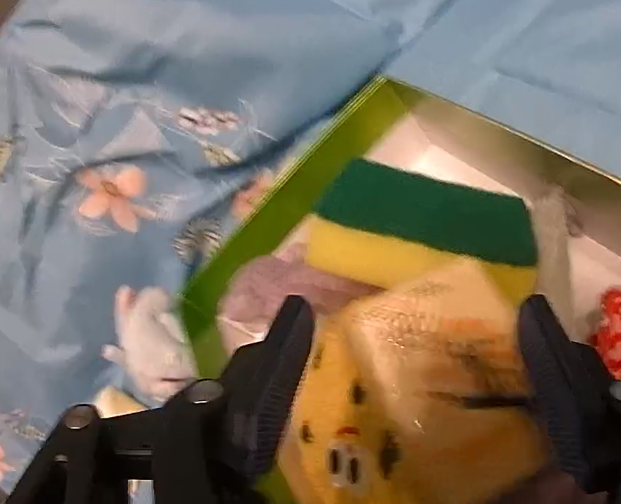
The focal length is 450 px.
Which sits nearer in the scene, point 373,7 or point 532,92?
point 532,92

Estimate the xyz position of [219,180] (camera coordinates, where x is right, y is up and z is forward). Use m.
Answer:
(-0.094, 0.069, 0.450)

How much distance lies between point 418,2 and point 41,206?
1.523 feet

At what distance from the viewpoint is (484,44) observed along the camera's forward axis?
1.055 ft

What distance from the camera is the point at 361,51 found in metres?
0.403

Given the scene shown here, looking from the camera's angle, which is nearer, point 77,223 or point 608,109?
point 608,109

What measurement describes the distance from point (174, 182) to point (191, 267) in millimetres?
98

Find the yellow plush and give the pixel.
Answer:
(362, 434)

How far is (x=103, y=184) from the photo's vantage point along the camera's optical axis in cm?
43.0

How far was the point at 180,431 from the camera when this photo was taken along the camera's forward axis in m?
0.074

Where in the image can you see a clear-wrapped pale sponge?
(442,346)

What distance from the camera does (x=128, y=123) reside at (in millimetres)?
407

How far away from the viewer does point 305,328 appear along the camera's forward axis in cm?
11.0

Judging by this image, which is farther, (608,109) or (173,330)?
(173,330)

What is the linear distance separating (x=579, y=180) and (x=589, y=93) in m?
0.114

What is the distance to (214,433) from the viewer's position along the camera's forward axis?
7.9cm

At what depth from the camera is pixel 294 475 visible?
0.216 metres

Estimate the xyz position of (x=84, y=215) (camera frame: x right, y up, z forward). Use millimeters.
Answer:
(-249, 30, 447)

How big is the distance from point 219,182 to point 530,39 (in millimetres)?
321

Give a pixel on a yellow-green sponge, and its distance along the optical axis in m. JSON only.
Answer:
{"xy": [420, 229], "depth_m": 0.164}
